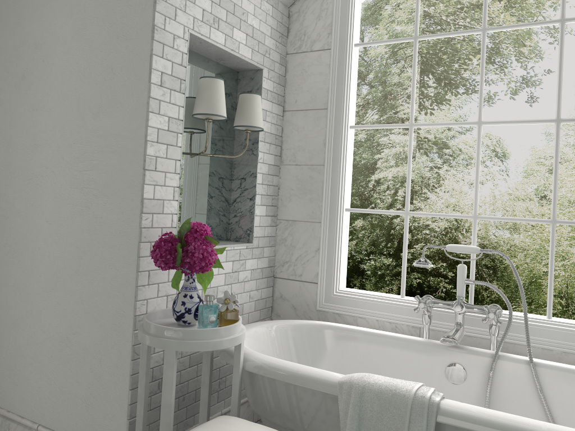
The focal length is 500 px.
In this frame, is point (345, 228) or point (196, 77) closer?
point (196, 77)

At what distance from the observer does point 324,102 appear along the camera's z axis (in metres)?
3.19

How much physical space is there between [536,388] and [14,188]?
2849 mm

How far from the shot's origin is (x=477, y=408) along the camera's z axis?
1.68 metres

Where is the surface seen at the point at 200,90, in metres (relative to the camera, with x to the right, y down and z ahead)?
(-0.45, -0.54, 2.57)

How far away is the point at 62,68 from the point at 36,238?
911 millimetres

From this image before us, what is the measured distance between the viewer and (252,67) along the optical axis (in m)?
3.07

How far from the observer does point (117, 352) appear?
2.31 metres

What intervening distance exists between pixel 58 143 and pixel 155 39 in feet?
2.62

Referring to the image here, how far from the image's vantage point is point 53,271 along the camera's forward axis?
2566 millimetres

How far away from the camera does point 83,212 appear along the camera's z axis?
2.47m

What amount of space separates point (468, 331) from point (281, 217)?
4.35 ft

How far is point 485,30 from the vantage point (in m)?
2.75

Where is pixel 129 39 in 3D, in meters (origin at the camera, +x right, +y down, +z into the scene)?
(-0.75, -0.74, 2.37)

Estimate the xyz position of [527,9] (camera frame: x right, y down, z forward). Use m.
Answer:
(3.53, -2.72, 7.31)

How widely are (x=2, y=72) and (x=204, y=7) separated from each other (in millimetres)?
1277

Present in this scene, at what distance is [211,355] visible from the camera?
2.32 meters

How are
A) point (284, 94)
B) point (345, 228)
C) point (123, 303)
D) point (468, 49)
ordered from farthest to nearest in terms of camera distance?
1. point (468, 49)
2. point (284, 94)
3. point (345, 228)
4. point (123, 303)

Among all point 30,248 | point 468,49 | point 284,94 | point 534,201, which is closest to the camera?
point 30,248

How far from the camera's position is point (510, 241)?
23.9 ft

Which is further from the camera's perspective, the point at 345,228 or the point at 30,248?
the point at 345,228

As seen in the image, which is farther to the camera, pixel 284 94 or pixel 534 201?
pixel 534 201

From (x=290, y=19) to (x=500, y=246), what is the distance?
5.43 meters
